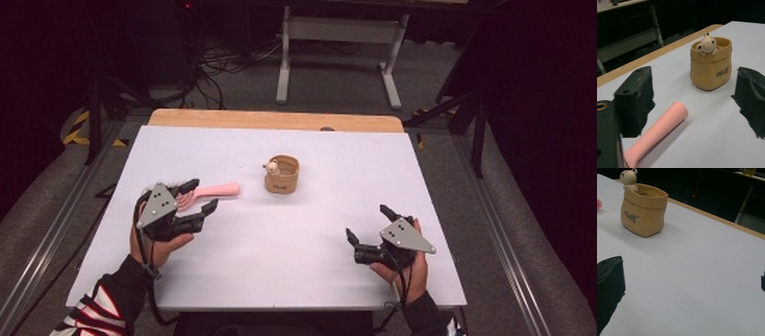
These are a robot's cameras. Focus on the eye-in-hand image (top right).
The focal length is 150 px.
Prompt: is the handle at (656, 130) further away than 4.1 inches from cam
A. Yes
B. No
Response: A. Yes

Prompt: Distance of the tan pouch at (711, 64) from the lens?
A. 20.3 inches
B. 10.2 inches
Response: B. 10.2 inches

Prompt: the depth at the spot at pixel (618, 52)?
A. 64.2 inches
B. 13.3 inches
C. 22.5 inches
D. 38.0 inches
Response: A. 64.2 inches

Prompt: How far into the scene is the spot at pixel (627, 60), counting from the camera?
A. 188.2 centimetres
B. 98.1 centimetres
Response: A. 188.2 centimetres

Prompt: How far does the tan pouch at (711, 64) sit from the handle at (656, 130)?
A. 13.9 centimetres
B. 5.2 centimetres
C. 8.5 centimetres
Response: A. 13.9 centimetres

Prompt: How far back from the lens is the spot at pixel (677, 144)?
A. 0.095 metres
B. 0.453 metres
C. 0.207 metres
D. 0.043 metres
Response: C. 0.207 metres

